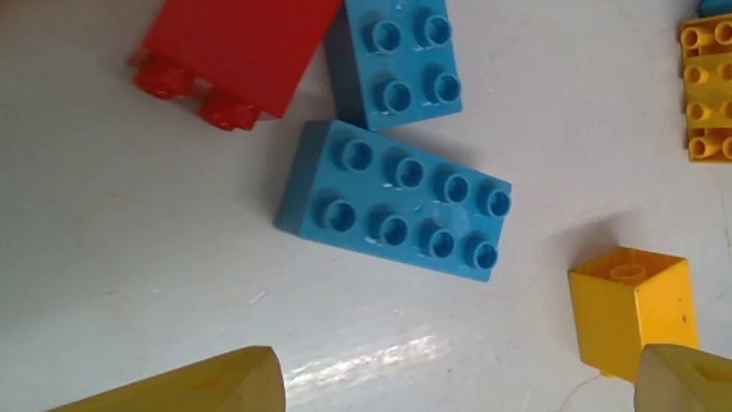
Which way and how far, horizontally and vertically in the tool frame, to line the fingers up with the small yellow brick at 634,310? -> 6.2 centimetres to the right, then 6.5 centimetres down
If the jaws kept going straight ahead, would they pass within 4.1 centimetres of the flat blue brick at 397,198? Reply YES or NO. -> YES
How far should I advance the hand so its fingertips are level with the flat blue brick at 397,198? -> 7.2 centimetres
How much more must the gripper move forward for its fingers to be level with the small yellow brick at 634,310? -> 9.3 centimetres
